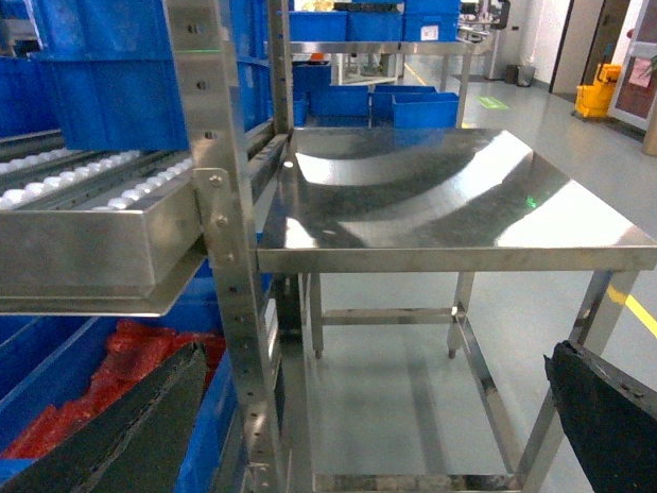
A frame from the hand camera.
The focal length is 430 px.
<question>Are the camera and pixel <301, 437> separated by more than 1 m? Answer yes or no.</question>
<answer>No</answer>
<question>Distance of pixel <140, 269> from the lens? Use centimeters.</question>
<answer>About 36.4 cm</answer>
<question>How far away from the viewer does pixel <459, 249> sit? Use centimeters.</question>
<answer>About 55.4 cm</answer>
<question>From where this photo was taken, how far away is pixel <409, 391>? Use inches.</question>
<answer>About 52.4 in</answer>
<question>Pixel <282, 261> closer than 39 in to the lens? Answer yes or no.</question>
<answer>Yes</answer>
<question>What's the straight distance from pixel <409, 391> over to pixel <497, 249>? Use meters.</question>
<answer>About 0.903 m</answer>
